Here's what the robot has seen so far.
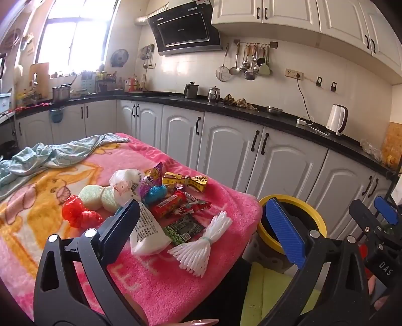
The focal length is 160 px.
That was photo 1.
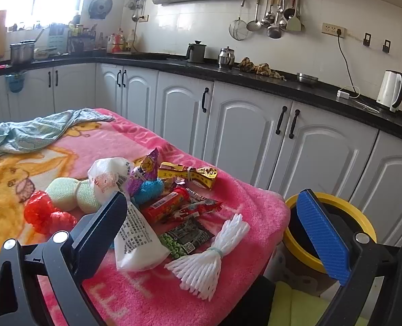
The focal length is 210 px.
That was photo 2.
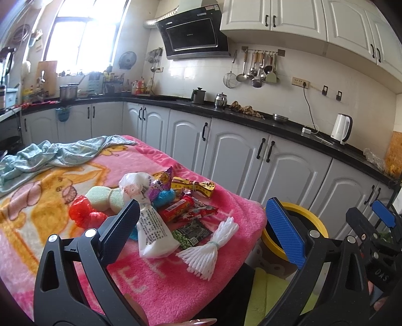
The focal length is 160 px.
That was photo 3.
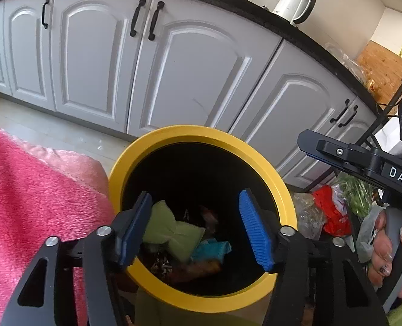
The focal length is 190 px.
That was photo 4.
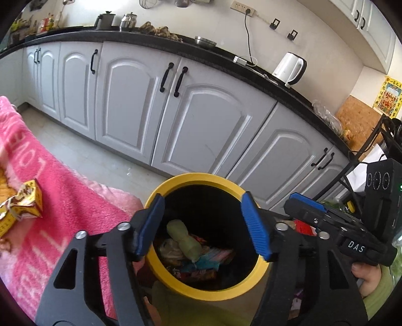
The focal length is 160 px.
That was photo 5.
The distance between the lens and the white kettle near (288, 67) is 68.5 cm.
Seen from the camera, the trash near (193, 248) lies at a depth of 36.4 cm.
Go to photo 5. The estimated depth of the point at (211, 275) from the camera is 30.6 cm.
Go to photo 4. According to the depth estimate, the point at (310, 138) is 13.4 cm from the camera.
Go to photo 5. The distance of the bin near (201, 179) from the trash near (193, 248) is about 19.6 cm.
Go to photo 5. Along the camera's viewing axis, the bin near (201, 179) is 34.7 cm out.
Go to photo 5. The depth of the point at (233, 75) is 47.9 cm.
